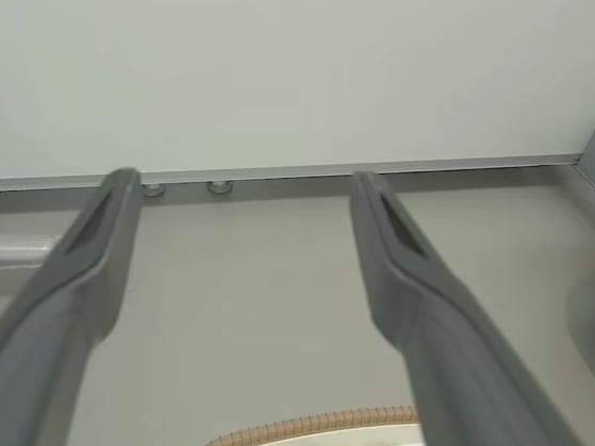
camera range to point <567, 141>: 810 millimetres
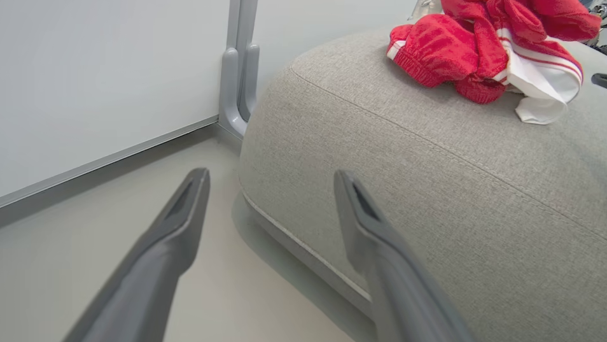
camera range to point <453, 283>: 338 millimetres
